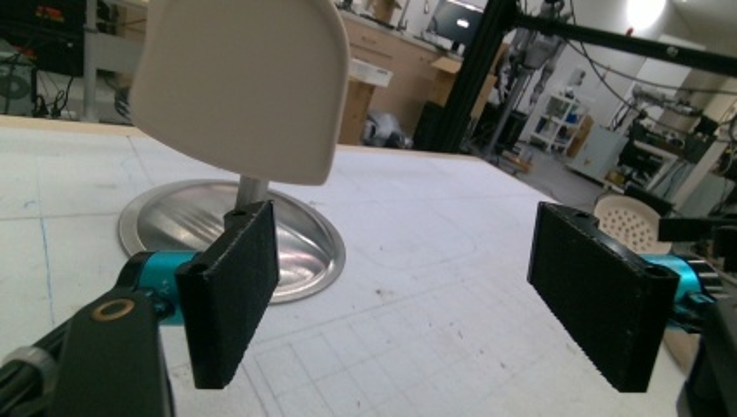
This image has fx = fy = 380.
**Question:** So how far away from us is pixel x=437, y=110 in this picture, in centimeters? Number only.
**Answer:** 300.7

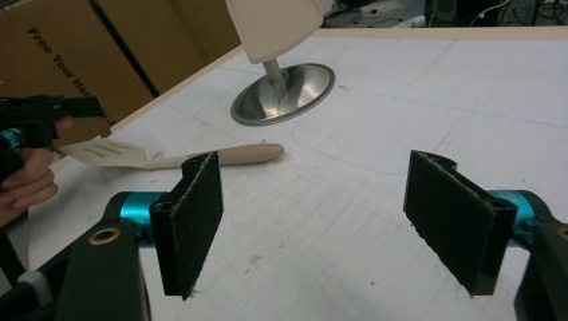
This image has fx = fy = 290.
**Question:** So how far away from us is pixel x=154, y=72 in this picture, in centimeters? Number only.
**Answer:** 183.4

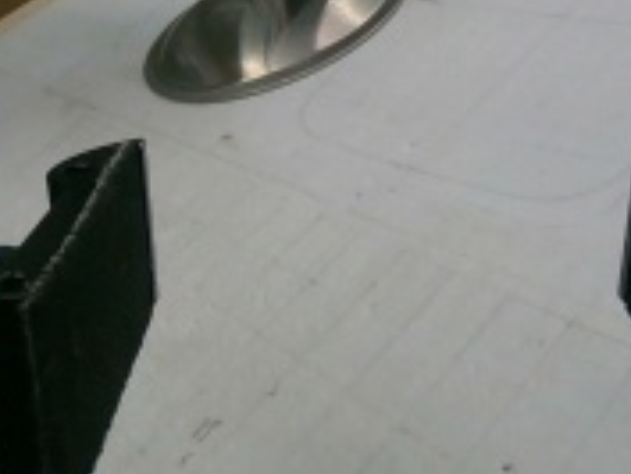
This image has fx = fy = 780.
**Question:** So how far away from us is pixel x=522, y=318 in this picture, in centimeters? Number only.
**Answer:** 21.0

